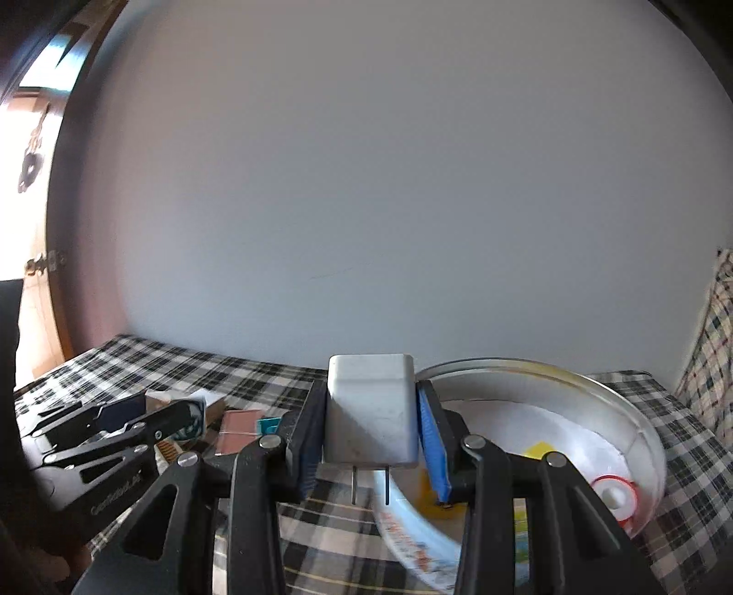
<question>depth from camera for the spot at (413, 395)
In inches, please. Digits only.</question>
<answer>4.2</answer>
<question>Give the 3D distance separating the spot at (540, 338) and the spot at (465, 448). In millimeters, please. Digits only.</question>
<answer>377</answer>
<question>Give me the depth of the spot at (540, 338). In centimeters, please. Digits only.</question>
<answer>36.9</answer>
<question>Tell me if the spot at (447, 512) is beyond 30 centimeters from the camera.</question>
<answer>No.</answer>
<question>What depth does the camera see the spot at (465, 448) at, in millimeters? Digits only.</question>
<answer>71</answer>
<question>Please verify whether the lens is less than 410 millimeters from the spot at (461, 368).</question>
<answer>Yes.</answer>
